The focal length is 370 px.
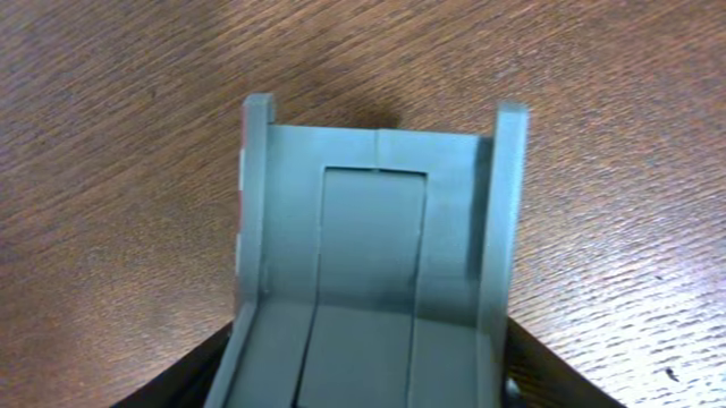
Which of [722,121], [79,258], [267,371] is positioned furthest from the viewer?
[79,258]

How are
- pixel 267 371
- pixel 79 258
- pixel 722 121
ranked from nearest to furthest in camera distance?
pixel 267 371
pixel 722 121
pixel 79 258

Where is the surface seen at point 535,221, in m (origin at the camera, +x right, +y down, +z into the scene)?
(0.057, 0.006, 0.118)

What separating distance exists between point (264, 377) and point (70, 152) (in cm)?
13.4

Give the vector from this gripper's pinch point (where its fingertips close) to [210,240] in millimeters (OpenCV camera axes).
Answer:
(-55, -21, 42)

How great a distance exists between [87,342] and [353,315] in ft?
0.449

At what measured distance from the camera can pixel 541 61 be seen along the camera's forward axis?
0.115 metres

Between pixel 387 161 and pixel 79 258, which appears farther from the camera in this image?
pixel 79 258

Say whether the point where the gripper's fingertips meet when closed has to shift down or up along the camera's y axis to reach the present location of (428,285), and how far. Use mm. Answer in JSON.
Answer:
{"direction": "up", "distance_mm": 19}

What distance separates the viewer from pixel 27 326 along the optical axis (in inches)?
5.98

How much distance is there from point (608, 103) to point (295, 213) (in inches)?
4.09

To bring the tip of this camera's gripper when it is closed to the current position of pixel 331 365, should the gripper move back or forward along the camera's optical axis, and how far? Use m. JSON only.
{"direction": "back", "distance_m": 0.027}

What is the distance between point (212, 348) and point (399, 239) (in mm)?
44

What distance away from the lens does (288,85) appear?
12.8 centimetres

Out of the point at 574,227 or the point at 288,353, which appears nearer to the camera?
the point at 288,353

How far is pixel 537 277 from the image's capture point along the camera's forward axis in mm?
119

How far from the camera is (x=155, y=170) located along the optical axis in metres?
0.138

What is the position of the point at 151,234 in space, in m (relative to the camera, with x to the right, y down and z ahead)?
(-0.080, 0.012, 0.140)

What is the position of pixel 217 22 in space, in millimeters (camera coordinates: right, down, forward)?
(-51, -65, 131)

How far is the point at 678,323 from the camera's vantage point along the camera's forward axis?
0.373ft

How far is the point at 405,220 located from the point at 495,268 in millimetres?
18

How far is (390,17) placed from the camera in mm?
121

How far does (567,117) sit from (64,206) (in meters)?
0.188

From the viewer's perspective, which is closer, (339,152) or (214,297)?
(339,152)

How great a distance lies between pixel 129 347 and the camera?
0.145 metres

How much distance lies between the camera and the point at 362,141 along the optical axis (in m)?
0.068

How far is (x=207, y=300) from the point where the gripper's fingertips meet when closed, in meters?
0.072
